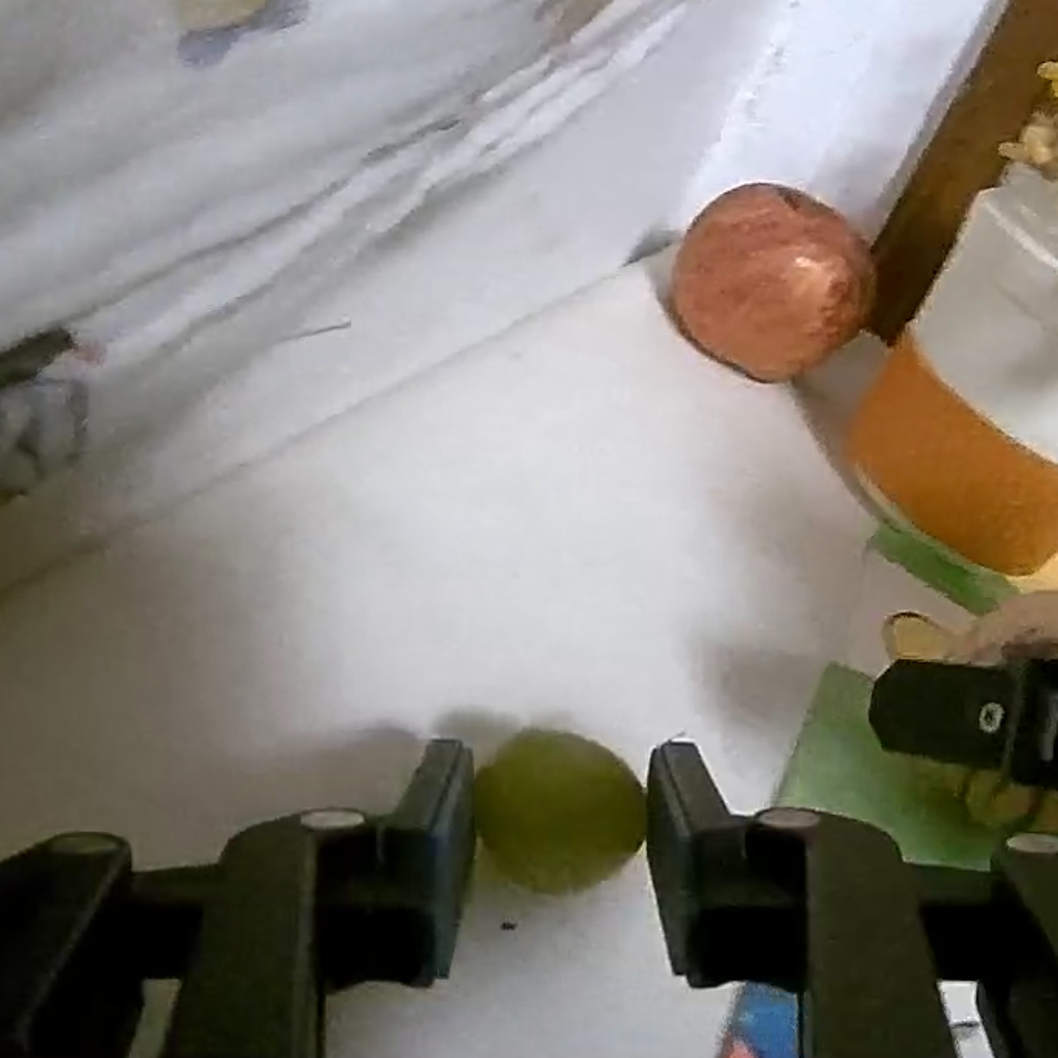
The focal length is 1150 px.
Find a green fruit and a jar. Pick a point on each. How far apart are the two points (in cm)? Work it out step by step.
Green fruit: at (552, 800), depth ≈ 14.7 cm
Jar: at (1014, 396), depth ≈ 29.1 cm
Gap across the image ≈ 14.1 cm
Depth gap = 29.1 - 14.7 = 14.4 cm
Total distance = √(gap across the image² + depth gap²) = √(14.1² + 14.4²) = 20.2 cm
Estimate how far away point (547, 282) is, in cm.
31.5
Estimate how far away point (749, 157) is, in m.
0.41
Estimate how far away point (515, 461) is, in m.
0.26
